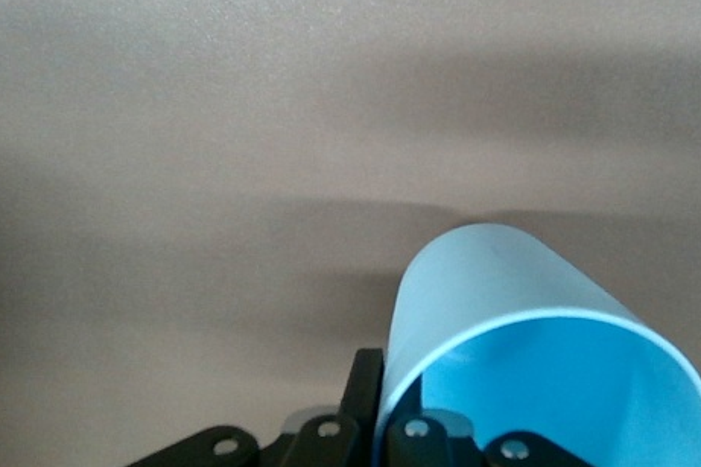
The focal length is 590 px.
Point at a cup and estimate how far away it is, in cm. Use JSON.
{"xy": [516, 343], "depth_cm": 21.7}
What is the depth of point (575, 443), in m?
0.17
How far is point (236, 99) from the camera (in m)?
0.21
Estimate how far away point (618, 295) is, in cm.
22.7
